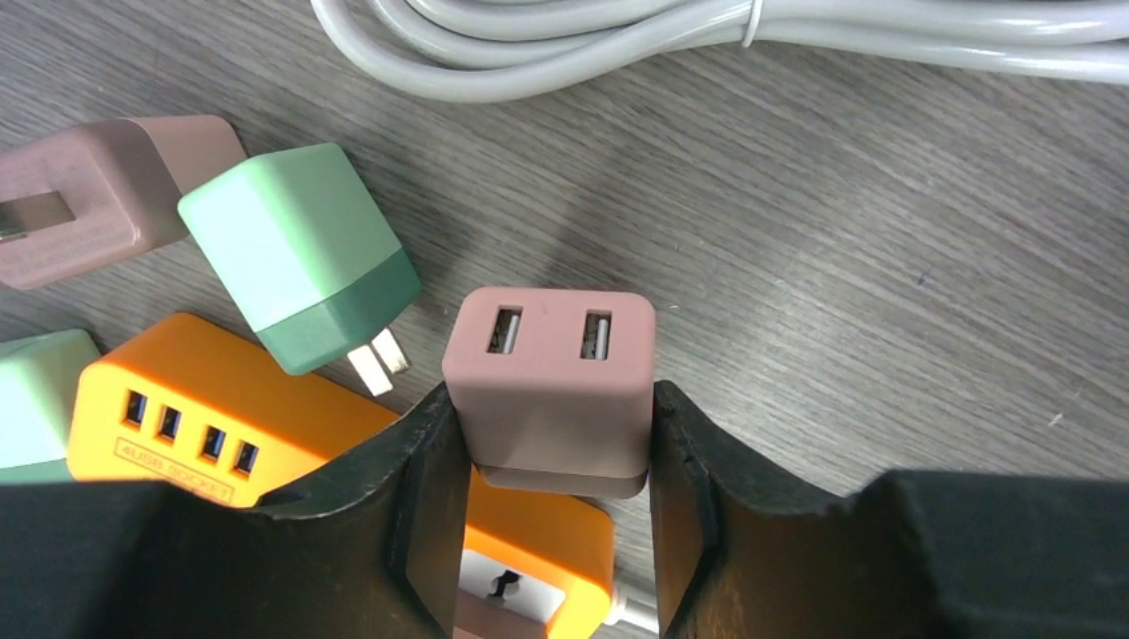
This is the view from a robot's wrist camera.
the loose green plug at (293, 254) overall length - 6.2 cm
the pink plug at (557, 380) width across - 3.8 cm
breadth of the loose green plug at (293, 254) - 4.0 cm
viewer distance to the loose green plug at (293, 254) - 12.0 cm
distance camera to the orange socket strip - 14.9 cm
